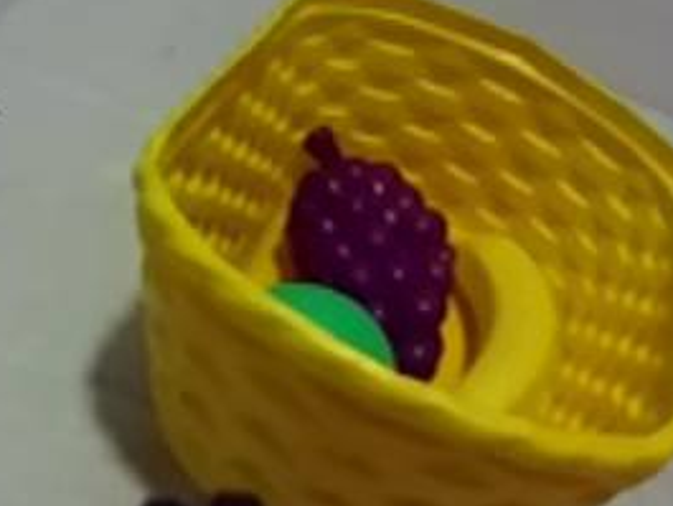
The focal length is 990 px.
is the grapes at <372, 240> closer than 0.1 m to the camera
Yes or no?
no

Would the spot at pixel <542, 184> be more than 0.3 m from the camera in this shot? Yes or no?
yes

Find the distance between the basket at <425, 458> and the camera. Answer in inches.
Roughly 9.6 in from the viewpoint.

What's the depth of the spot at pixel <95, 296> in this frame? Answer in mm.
Close to 364 mm.

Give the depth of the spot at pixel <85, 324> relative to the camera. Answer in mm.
Estimated at 352 mm.

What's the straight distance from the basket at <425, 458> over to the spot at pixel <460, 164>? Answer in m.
Looks like 0.205 m.

